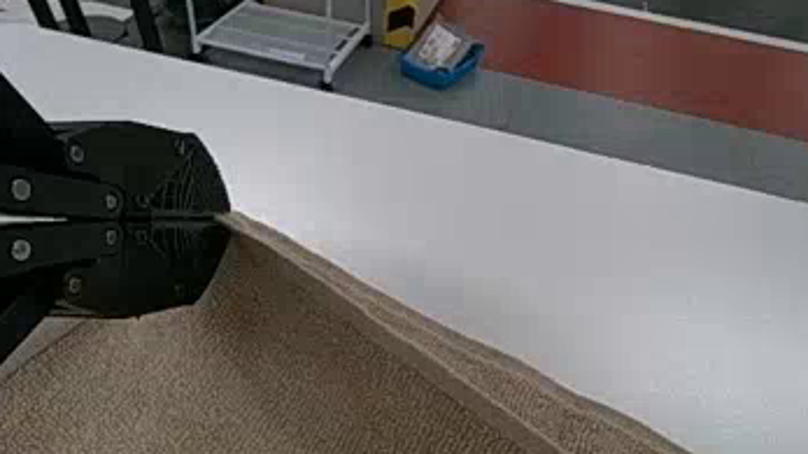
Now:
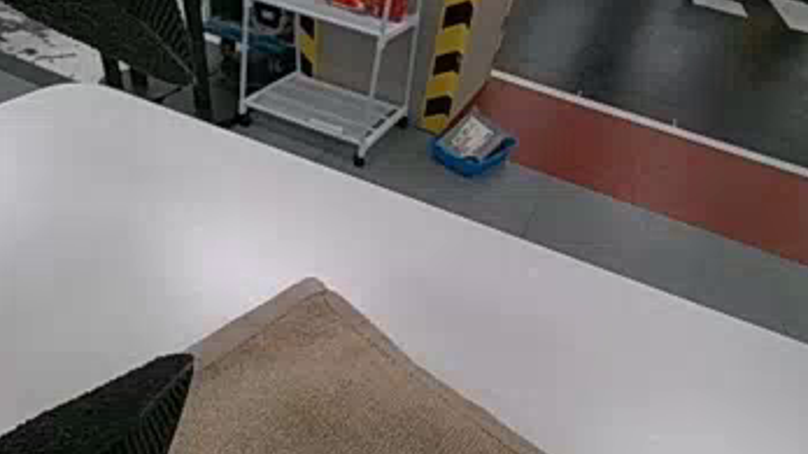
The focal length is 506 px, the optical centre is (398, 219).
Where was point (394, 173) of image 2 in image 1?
[364, 95]
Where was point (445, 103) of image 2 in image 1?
[408, 15]
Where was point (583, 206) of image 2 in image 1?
[559, 104]
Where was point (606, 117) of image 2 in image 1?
[575, 10]
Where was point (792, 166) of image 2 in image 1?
[765, 38]
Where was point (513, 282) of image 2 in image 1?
[486, 173]
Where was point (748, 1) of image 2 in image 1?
out of view
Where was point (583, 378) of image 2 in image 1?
[563, 255]
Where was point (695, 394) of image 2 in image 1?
[673, 256]
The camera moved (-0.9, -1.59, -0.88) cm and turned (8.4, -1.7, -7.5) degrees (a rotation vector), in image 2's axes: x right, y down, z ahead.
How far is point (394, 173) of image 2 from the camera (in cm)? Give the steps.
Match in image 1: (364, 95)
Lens distortion: small
Corrected for the turn = (364, 95) rotated by (-8.4, 1.7, 7.5) degrees = (391, 169)
Shift in y = 169 - 173 = -4 px, too small to triangulate
Depth ~ 187.7 cm
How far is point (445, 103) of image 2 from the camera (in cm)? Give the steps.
Match in image 1: (408, 15)
Lens distortion: small
Corrected for the turn = (408, 15) rotated by (-8.4, 1.7, 7.5) degrees = (443, 100)
Shift in y = 100 - 103 = -3 px, too small to triangulate
Depth ~ 210.1 cm
